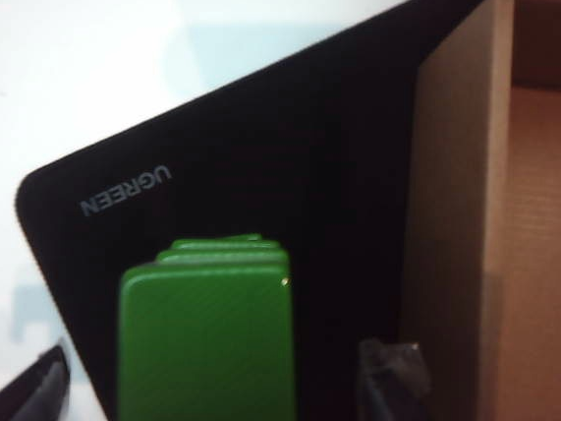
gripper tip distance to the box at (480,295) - 0.071m
